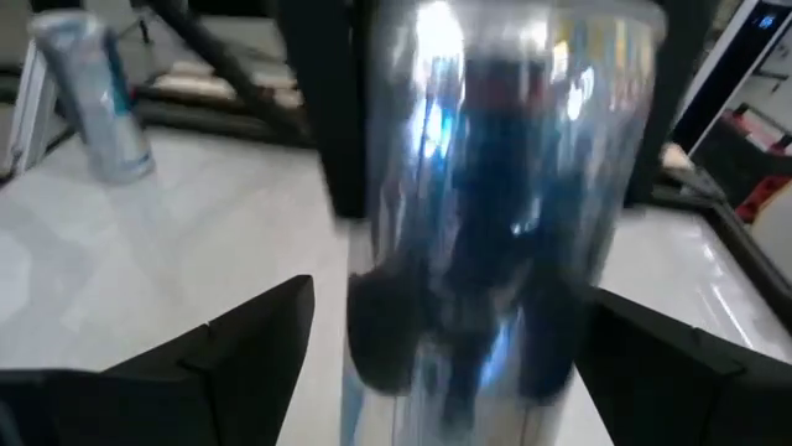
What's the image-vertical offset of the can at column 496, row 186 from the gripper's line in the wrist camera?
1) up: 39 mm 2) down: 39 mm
1
